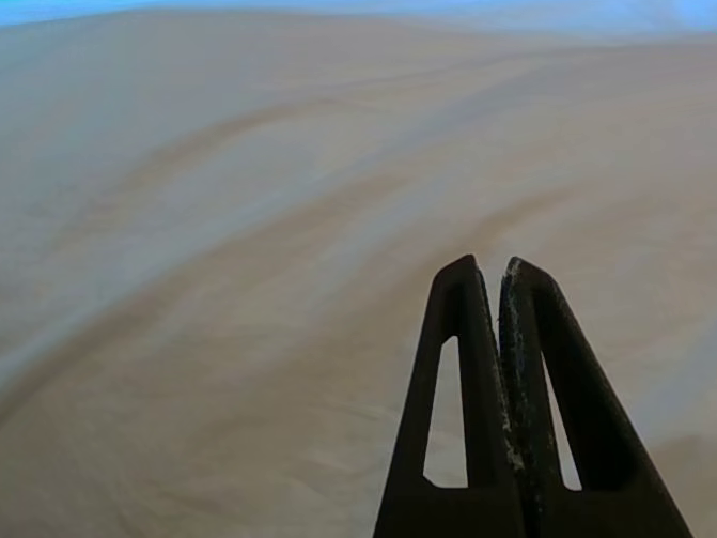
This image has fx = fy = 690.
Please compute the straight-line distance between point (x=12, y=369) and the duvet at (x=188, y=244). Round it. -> Roughly 11 cm.
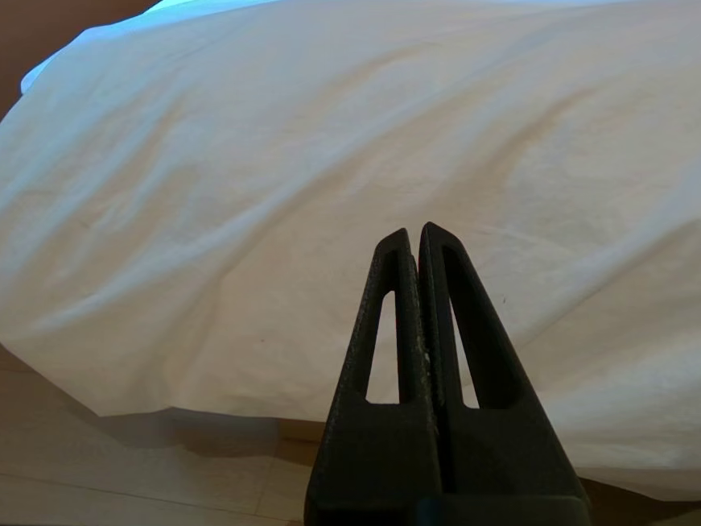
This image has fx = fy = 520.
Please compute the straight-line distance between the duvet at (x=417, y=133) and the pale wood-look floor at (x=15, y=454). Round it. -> Roughly 92 cm.
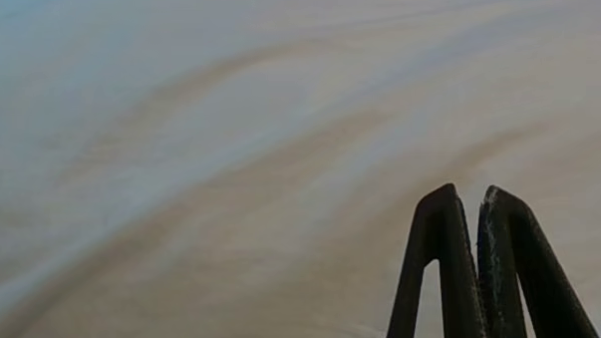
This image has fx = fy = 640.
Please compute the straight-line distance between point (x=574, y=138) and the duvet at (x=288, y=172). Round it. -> Roughly 16 cm.
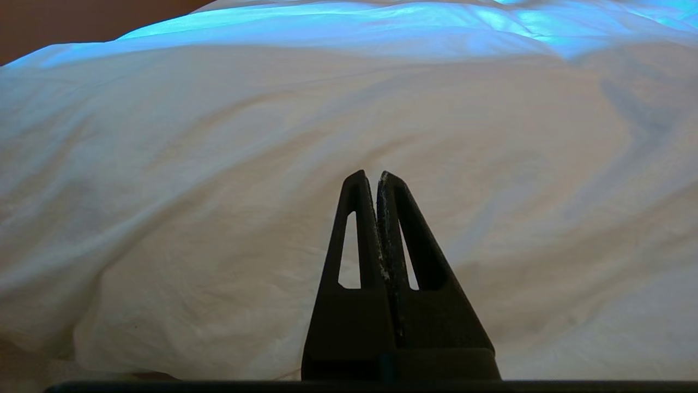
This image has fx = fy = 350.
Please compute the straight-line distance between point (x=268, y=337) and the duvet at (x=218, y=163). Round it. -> Roughly 19 cm.
